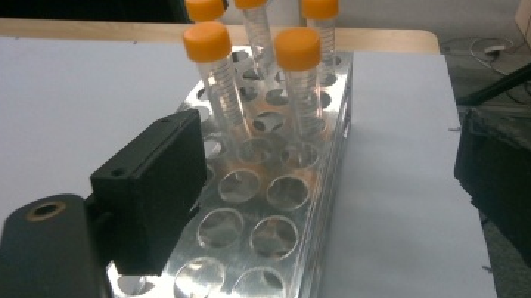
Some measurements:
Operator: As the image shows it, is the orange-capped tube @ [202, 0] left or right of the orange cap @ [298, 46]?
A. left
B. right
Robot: A. left
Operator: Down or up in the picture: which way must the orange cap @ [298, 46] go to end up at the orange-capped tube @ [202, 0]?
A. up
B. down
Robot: A. up
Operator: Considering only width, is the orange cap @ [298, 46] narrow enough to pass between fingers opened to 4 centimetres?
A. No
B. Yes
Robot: B. Yes
